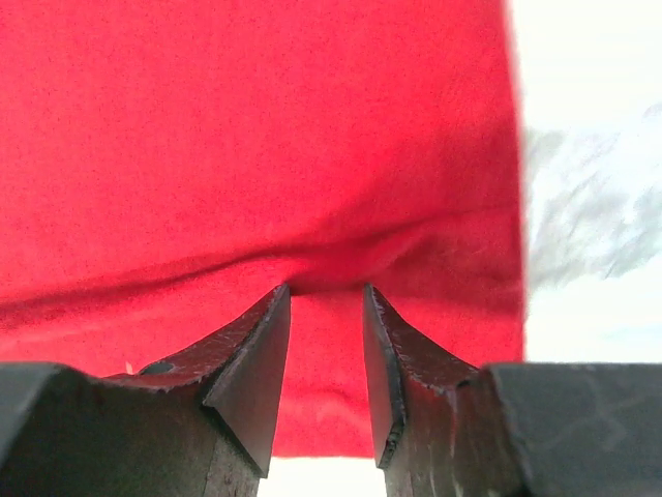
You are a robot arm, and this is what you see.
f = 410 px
Operator: What's the z-distance of pixel (550, 209) from the camera?
Robot: About 142 mm.
Operator: What's the z-distance of pixel (357, 83) from the camera?
Robot: About 131 mm.
Operator: What's the z-distance of pixel (551, 242) from the camera?
Robot: About 147 mm.
Operator: What's the z-distance of pixel (383, 95) from the camera?
Robot: About 132 mm.
Operator: What's the z-distance of pixel (209, 76) from the camera?
Robot: About 136 mm.
Operator: What's the z-distance of pixel (515, 355) from the camera?
Robot: About 167 mm.
Operator: Tell me the distance from the camera to pixel (561, 91).
Robot: About 127 mm.
